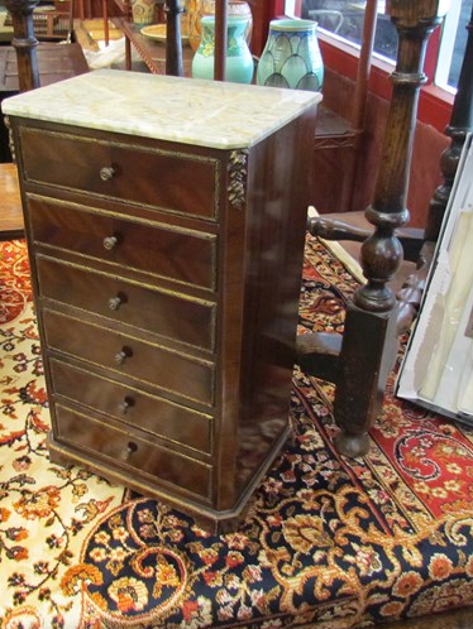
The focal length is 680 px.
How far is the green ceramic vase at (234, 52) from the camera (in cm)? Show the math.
Opposite edges: (231, 15), (231, 82)
True span ≈ 16.4 cm
Apparent span = 82 − 15 = 67 px
Distance from the camera = focal length × true span ÷ apparent span = 680 × 16.4 ÷ 67 = 166.4 cm
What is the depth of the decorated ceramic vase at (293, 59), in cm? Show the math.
Opposite edges: (289, 17), (289, 88)
True span ≈ 17.3 cm
Apparent span = 88 − 17 = 71 px
Distance from the camera = focal length × true span ÷ apparent span = 680 × 17.3 ÷ 71 = 165.7 cm
